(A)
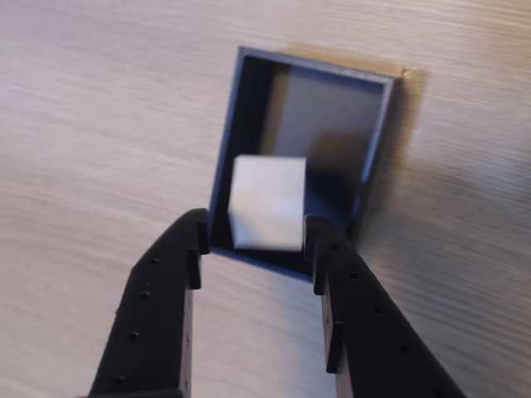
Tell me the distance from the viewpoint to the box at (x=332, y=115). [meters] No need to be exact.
Around 0.14 m.
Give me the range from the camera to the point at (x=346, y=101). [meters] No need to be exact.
Around 0.13 m.
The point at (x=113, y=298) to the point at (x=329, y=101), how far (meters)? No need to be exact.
Around 0.18 m.
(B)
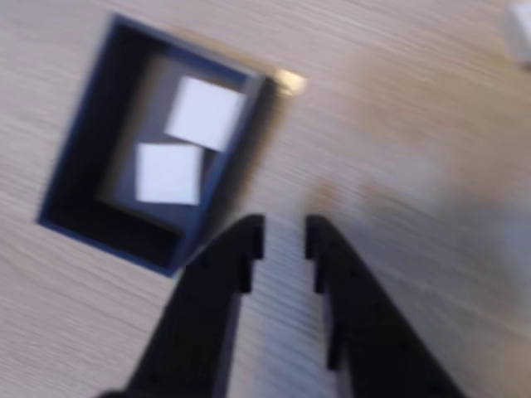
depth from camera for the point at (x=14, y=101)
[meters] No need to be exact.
Around 0.15 m.
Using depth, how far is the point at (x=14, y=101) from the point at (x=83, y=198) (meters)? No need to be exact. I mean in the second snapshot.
Around 0.07 m.
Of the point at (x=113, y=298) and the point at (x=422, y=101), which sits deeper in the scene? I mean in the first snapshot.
The point at (x=113, y=298).
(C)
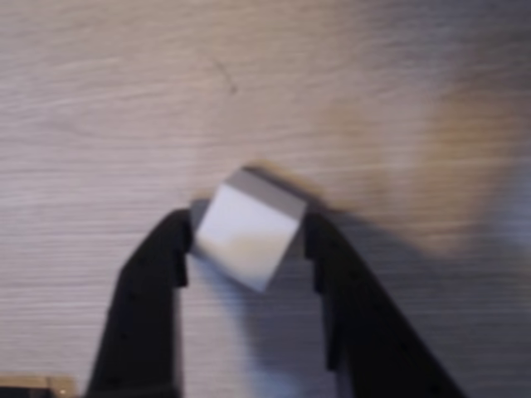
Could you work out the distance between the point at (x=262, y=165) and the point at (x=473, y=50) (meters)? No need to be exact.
Around 0.09 m.
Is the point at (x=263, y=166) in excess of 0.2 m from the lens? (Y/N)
N.
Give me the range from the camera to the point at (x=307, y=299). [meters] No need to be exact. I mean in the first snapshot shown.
Around 0.16 m.
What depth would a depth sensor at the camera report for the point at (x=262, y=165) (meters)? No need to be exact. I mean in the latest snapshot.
Around 0.12 m.
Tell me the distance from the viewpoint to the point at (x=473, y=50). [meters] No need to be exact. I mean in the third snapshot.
Around 0.11 m.
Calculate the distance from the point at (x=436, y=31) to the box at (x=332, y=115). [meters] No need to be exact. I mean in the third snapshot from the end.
Around 0.06 m.
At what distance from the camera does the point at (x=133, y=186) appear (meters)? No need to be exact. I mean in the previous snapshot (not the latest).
Around 0.15 m.
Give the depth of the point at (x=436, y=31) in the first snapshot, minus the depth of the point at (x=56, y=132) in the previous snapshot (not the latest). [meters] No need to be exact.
-0.02 m.
